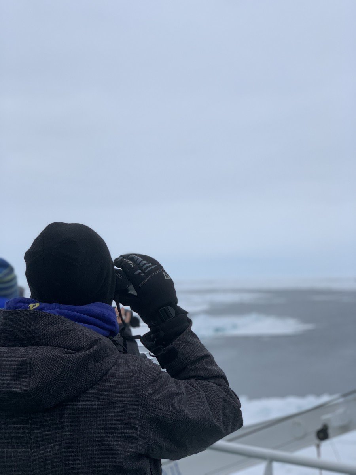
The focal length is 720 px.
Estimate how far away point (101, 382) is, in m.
1.58
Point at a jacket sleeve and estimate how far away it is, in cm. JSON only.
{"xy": [186, 401], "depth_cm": 161.8}
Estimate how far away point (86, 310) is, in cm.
163.0
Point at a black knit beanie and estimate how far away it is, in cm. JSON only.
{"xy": [70, 266], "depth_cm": 162.3}
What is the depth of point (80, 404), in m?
1.57
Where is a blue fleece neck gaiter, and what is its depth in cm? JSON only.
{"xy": [74, 314], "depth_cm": 160.7}
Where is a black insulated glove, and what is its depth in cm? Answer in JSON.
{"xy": [146, 289], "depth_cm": 175.7}
